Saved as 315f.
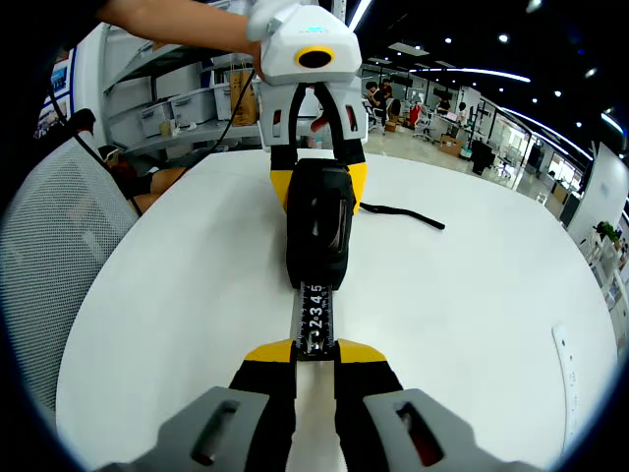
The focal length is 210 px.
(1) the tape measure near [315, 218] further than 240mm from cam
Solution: no
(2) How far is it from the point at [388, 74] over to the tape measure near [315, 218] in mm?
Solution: roughly 5972mm
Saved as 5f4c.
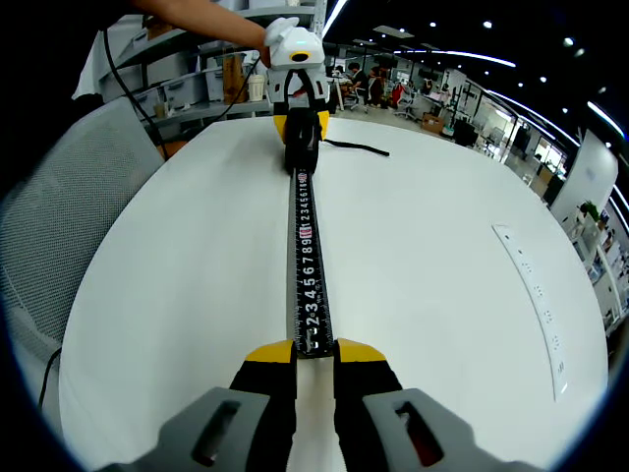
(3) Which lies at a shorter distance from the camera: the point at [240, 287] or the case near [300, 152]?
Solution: the point at [240, 287]
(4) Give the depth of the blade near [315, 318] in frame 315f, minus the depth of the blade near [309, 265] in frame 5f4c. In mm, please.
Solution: -28mm
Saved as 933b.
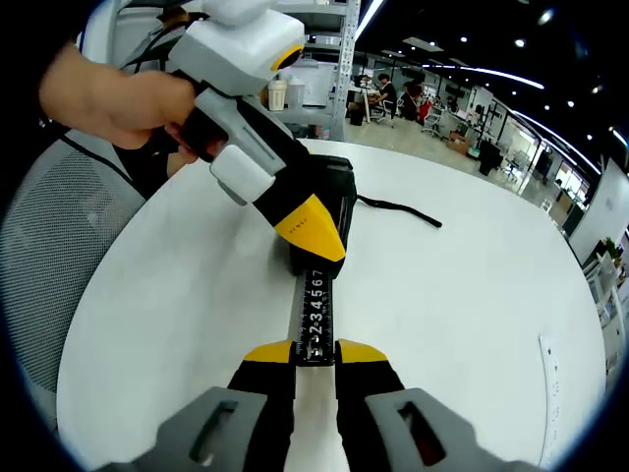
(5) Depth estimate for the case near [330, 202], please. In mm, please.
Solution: roughly 139mm
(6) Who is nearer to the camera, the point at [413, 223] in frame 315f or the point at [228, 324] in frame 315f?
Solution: the point at [228, 324] in frame 315f
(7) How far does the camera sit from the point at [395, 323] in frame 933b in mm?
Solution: roughly 151mm
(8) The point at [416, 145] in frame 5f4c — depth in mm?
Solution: roughly 439mm
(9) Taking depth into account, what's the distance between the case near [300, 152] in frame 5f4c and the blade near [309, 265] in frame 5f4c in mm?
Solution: roughly 160mm
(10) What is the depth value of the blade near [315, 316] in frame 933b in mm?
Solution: roughly 132mm
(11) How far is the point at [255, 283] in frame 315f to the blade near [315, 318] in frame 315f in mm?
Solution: roughly 62mm
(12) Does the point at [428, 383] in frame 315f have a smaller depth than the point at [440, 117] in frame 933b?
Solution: yes
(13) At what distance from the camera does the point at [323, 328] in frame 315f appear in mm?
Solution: roughly 125mm
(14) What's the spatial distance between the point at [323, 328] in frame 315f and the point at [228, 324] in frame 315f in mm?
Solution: roughly 70mm
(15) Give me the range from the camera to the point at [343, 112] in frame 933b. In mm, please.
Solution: roughly 764mm
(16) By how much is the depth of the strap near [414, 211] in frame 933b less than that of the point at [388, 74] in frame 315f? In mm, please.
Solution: 3548mm
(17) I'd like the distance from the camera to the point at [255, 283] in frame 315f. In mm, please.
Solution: roughly 164mm
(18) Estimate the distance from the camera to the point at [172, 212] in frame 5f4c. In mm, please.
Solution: roughly 206mm
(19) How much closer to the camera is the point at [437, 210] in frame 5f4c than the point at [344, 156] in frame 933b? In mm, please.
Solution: 119mm
